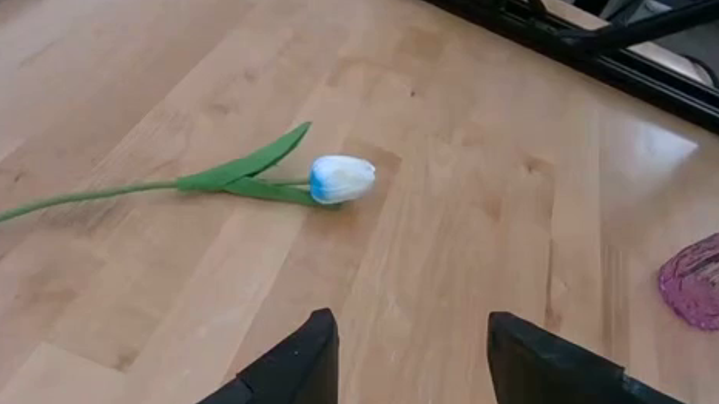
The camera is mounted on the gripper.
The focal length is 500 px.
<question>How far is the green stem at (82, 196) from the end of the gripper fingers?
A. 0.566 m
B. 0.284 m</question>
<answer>B. 0.284 m</answer>
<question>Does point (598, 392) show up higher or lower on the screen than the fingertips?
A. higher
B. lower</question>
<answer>B. lower</answer>
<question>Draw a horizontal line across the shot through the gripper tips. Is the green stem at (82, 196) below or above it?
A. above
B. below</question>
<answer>A. above</answer>
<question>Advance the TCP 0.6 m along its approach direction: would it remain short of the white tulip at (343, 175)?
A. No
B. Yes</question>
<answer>A. No</answer>
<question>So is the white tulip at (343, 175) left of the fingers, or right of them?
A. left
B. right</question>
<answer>A. left</answer>
